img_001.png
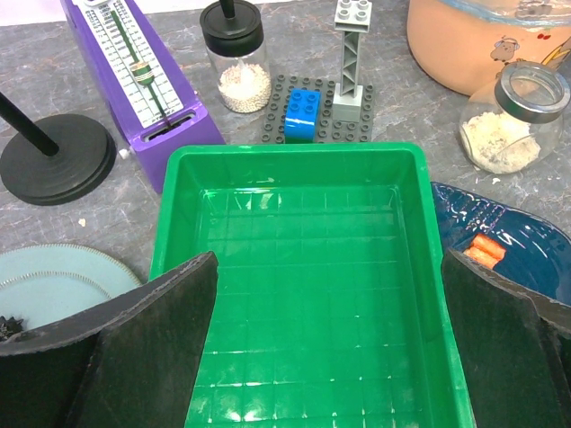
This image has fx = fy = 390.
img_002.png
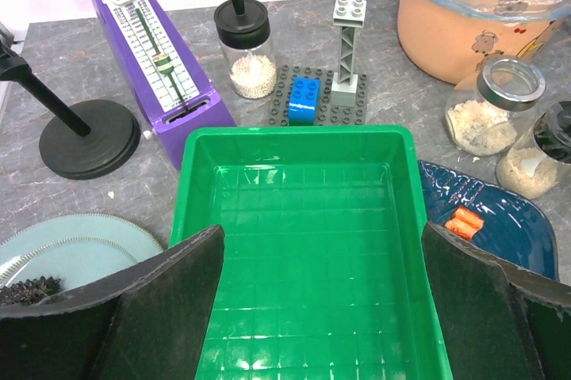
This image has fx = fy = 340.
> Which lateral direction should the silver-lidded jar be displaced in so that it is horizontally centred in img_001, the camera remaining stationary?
Left
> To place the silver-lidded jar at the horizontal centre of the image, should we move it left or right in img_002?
Left
